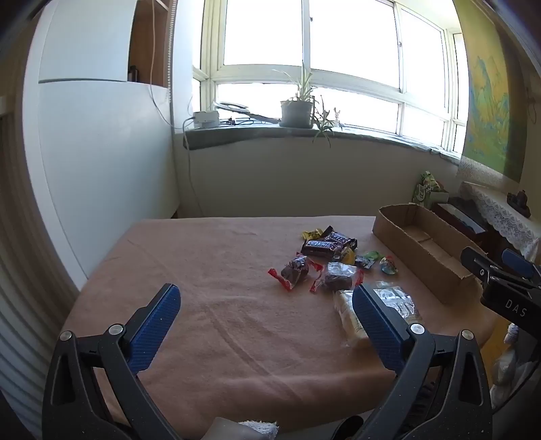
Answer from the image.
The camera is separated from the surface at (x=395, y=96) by one hundred twenty-eight centimetres.
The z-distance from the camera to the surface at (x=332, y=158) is eighty-two centimetres.
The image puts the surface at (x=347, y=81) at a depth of one hundred twenty-four centimetres.
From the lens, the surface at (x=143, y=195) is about fifty-six centimetres away.
